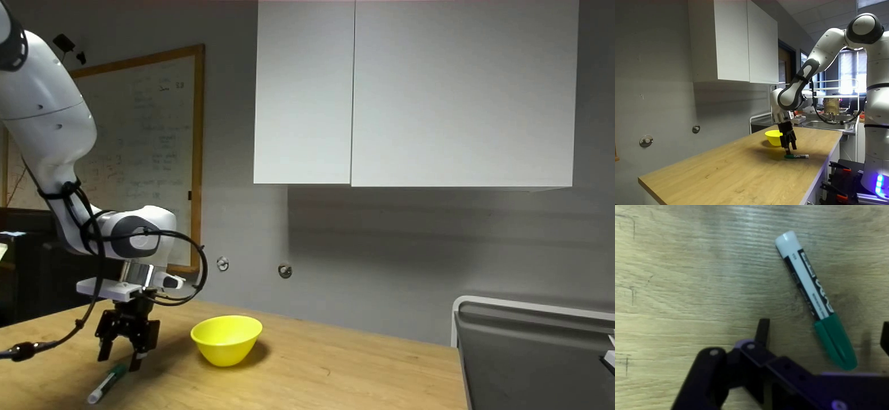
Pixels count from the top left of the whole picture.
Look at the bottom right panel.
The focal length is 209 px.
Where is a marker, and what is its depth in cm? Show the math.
Location: (817, 300)
Endpoints: (783, 233), (849, 370)
Size in the image = √((849 - 783)² + (370 - 233)²) = 152 px
Actual size ≈ 12.6 cm
Distance = focal length × actual size / size in the image = 209 × 12.6 / 152 = 17.3 cm
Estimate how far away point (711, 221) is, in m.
0.180
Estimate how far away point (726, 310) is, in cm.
18.7
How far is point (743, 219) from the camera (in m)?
0.181
